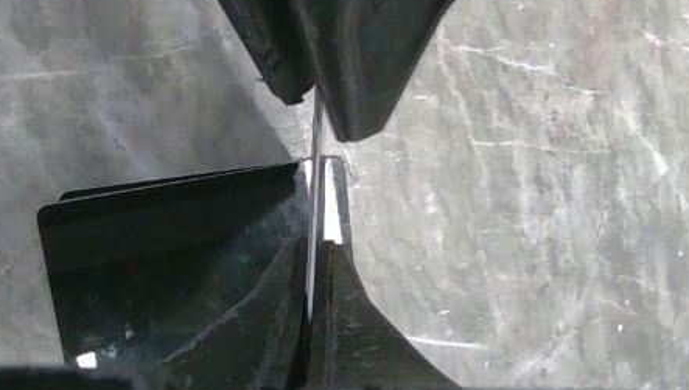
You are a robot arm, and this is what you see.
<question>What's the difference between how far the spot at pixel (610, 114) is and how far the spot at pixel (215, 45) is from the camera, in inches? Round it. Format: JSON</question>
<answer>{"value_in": 3}</answer>
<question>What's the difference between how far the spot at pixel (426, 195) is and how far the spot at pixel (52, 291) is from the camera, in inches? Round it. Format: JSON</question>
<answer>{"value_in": 2}</answer>
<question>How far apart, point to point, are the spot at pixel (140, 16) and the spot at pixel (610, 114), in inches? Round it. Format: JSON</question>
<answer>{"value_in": 7}</answer>
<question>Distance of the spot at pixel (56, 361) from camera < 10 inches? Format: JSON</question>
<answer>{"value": true}</answer>
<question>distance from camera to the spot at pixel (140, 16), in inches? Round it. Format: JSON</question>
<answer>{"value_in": 7}</answer>
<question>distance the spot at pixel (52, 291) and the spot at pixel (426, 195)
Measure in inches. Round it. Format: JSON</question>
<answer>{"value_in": 5}</answer>
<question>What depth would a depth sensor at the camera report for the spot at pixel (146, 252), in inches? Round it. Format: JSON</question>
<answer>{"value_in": 7}</answer>
